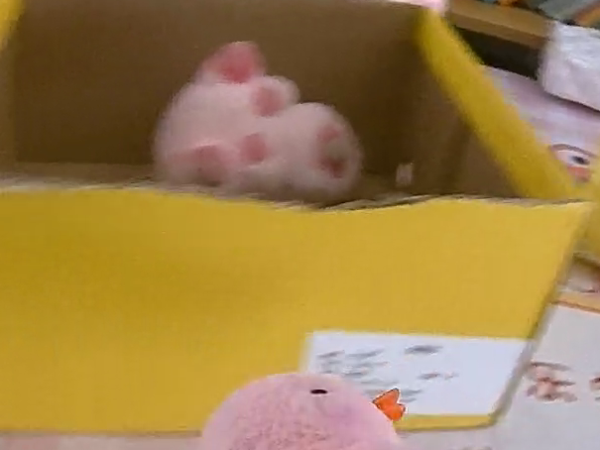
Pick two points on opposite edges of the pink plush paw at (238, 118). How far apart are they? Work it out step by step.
Physical size: about 10.3 cm
Edges: (165, 111), (354, 130)
Size in the image = sqrt((354 - 165)^2 + (130 - 111)^2) = 190 px
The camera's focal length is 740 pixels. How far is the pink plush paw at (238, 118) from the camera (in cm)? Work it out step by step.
Distance from the camera = focal length * physical size / size in the image = 740 * 10.3 / 190 = 40.1 cm
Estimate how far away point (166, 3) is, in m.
0.367
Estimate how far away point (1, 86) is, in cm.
33.7
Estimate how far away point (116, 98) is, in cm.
39.6
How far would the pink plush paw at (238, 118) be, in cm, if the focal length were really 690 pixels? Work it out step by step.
Distance from the camera = focal length * physical size / size in the image = 690 * 10.3 / 190 = 37.4 cm
